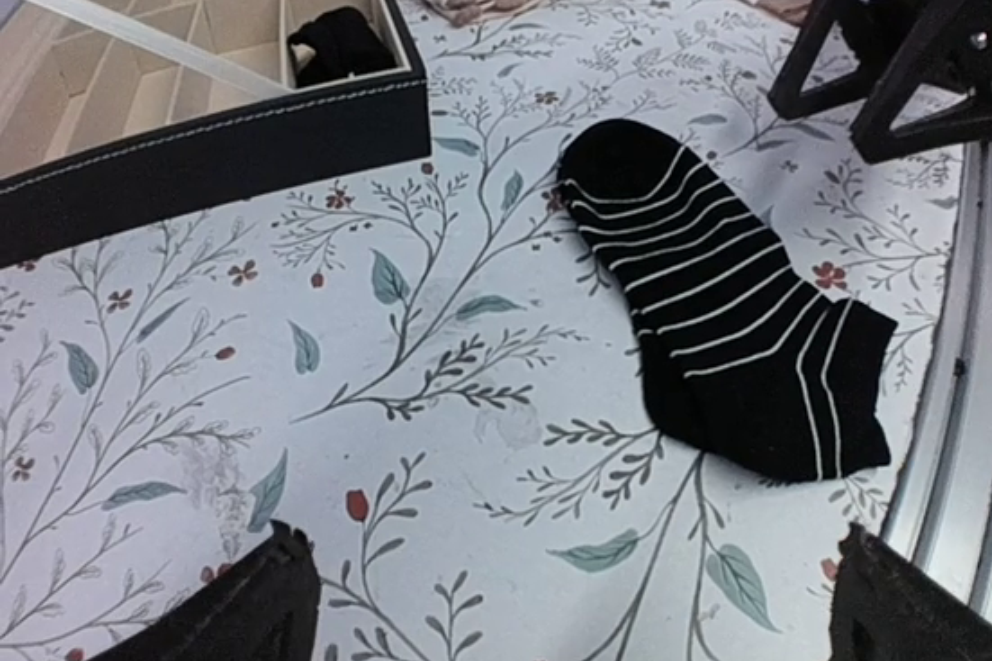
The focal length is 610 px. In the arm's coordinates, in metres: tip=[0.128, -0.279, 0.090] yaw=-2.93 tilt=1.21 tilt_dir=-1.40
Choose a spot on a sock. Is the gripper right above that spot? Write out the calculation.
Sock: pixel (775, 362)
Where the gripper would land: (543, 646)
Gap right in the image ≈ 0.085 m
Gap up in the image ≈ 0.099 m
Image right, in the arm's axes = (cos(yaw), sin(yaw)) = (cos(-2.93), sin(-2.93)) = (-0.978, -0.210)
Image up, in the arm's axes = (-sin(yaw), cos(yaw)) = (0.210, -0.978)
Move = gap right * image right + gap up * image up = 0.085 * (-0.978, -0.210) + 0.099 * (0.210, -0.978) = (-0.062, -0.115) m
New position = tip + move = (0.128, -0.279) + (-0.062, -0.115) = (0.066, -0.394) m
Distance to move = sqrt((-0.062)^2 + (-0.115)^2) = 0.131 m
Lined up (within 0.02 m)? 0.131 >= 0.02, so no
